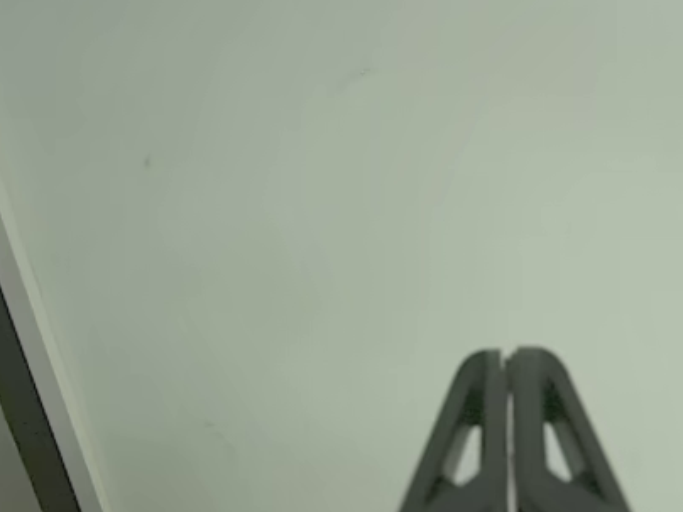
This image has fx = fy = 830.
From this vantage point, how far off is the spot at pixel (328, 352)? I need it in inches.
30.0
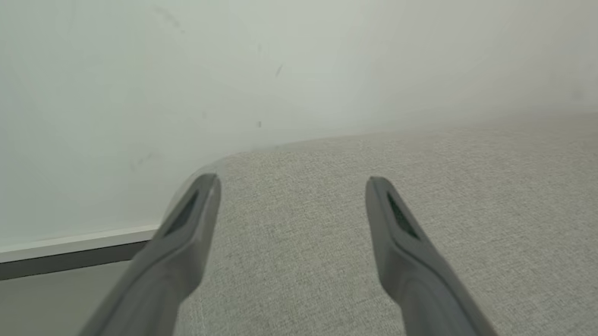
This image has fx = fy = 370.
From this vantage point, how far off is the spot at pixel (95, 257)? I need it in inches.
25.8
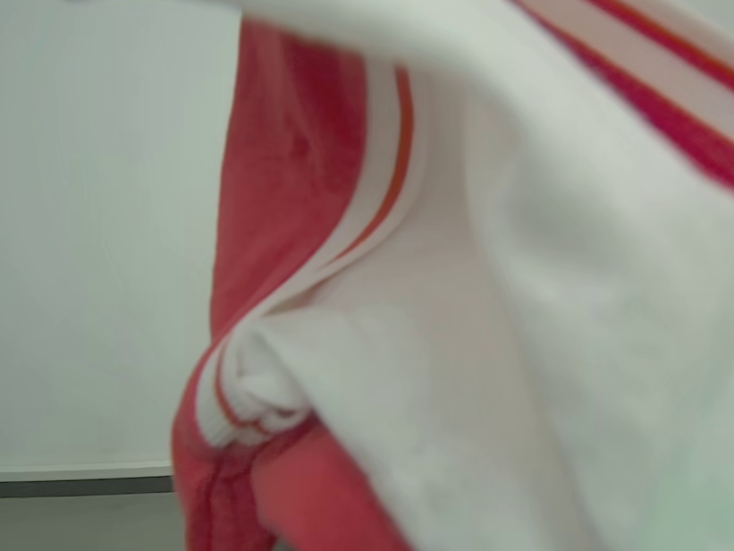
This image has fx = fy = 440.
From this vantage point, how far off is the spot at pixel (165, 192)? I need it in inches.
26.0
